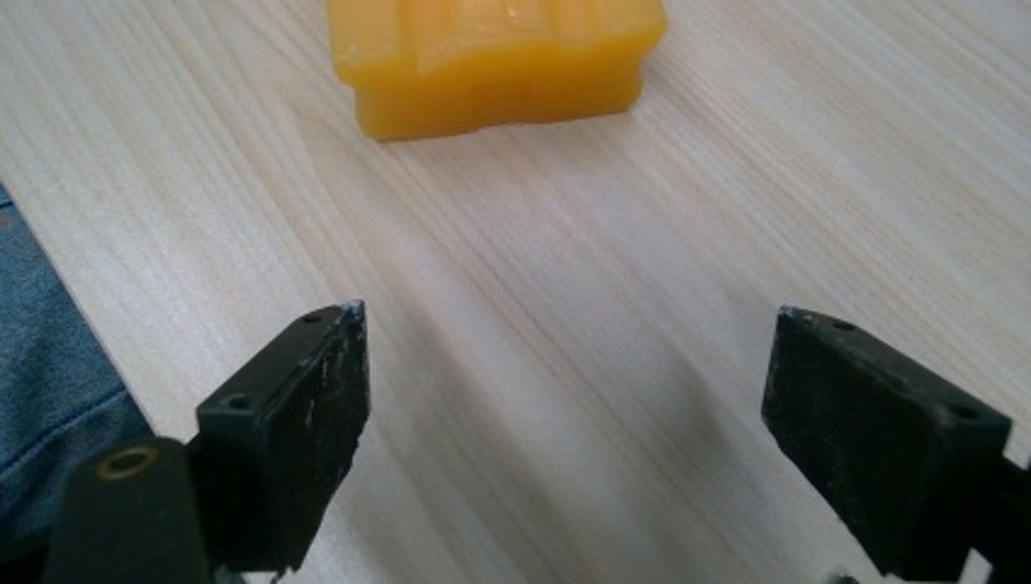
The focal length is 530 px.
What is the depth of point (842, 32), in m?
0.150
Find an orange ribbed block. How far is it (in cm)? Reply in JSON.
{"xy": [455, 66], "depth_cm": 11.1}
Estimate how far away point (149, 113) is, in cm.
13.8
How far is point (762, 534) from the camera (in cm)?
11.3
